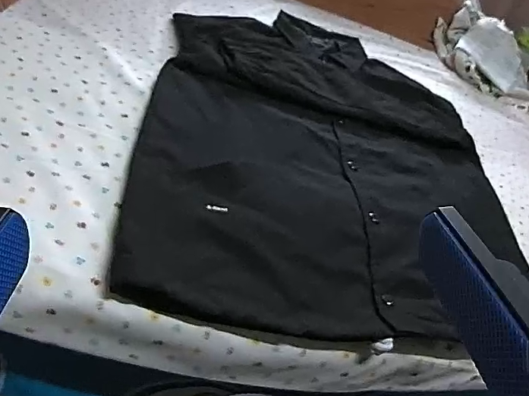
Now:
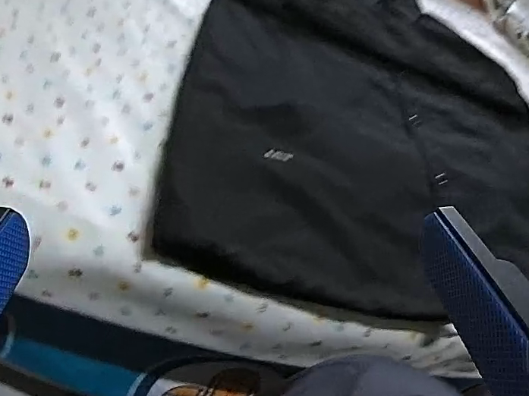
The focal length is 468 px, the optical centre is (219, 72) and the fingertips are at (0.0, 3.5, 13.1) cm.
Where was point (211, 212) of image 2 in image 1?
[156, 259]
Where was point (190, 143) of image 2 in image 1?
[139, 203]
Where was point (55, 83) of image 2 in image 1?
[26, 157]
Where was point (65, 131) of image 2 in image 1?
[36, 198]
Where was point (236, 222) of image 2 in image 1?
[178, 266]
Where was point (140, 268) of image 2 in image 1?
[102, 306]
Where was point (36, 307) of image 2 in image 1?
[21, 342]
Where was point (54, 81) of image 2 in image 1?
[24, 156]
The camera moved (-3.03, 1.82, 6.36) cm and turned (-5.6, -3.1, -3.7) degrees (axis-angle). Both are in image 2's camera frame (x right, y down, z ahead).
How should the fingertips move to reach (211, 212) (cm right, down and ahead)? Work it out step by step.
In image 1: (156, 259)
Lens distortion: too large to triangulate
Depth by eye: about 27.0 cm
Right of the camera: about -0.5 cm
Down from the camera: about 8.3 cm
Offset = (right, down, depth) - fingertips = (-0.5, 8.3, 27.0) - (0.0, 3.5, 13.1) = (-0.5, 4.8, 13.9) cm
Would closing now pinch that exact spot? no
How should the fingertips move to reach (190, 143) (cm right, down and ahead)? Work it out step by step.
In image 1: (139, 203)
Lens distortion: too large to triangulate
Depth by eye: about 31.8 cm
Right of the camera = (x - centre x) * depth / focal length = (190 - 219) * 31.8 / 468 = -2.0 cm
Down from the camera = (y - centre y) * depth / focal length = (143 - 72) * 31.8 / 468 = 4.8 cm
Offset = (right, down, depth) - fingertips = (-2.0, 4.8, 31.8) - (0.0, 3.5, 13.1) = (-2.0, 1.3, 18.7) cm
Would closing now pinch that exact spot? no
